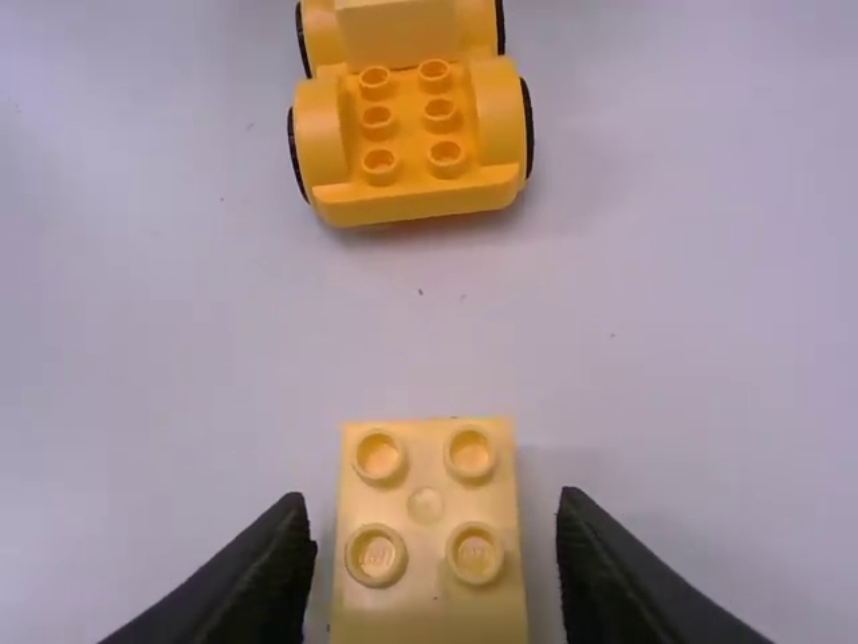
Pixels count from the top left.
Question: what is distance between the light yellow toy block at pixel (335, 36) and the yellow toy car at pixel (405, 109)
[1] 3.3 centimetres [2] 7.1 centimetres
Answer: 1

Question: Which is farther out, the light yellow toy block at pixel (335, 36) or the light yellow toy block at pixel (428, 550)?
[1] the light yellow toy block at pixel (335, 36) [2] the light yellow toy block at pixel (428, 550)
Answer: 1

